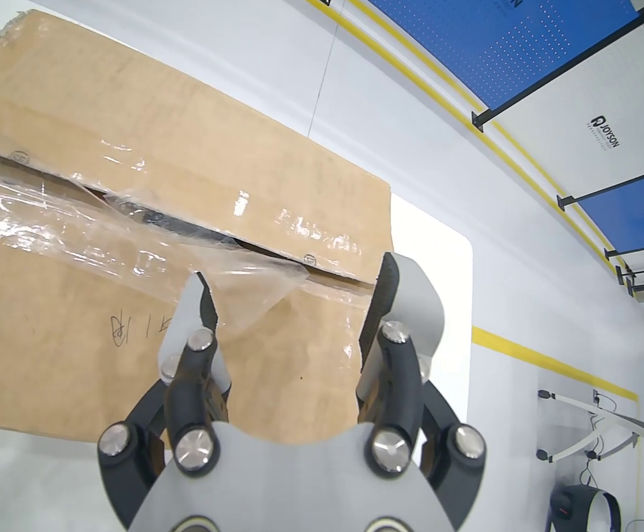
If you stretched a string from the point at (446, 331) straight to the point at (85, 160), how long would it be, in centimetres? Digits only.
56
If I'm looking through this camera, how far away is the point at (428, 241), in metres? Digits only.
0.55
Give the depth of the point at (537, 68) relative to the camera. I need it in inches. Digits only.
66
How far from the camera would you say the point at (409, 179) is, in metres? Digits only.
1.49
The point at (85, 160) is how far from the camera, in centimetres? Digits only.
14
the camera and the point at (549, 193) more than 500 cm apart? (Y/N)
N
